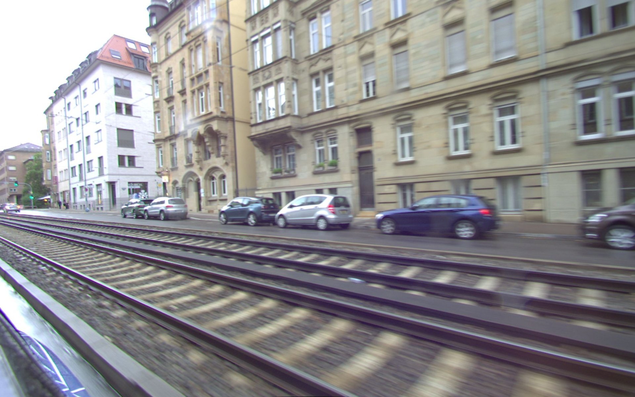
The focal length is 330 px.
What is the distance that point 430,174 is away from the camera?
51.9 ft

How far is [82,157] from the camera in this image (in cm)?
5071

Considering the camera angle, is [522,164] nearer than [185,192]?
Yes

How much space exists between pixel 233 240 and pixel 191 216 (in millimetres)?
19724

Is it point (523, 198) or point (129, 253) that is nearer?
point (129, 253)

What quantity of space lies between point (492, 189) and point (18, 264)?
53.3ft

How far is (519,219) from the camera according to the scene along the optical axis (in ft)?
43.9

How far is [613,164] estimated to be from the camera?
11.5 metres

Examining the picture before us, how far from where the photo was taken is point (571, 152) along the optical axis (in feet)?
40.2

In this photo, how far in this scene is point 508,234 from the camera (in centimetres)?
1123

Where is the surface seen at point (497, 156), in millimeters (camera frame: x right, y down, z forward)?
(7784, -1686, 13918)

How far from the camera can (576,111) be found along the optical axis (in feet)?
39.9

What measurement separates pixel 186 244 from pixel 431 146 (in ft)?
38.1

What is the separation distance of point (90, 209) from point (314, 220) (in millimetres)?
47885

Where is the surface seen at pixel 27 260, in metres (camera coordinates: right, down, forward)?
(-7.65, 1.65, 8.84)

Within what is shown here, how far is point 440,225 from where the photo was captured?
10.9 m

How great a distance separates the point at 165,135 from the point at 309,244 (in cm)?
2915

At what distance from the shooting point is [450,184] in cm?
1519

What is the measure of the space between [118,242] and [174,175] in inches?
893

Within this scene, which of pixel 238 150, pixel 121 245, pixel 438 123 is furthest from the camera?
pixel 238 150

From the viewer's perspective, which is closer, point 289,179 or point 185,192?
point 289,179

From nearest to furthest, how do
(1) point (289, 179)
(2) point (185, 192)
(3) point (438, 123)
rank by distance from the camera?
(3) point (438, 123), (1) point (289, 179), (2) point (185, 192)

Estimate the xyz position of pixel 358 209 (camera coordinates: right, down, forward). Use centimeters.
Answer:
(261, 70, 1876)
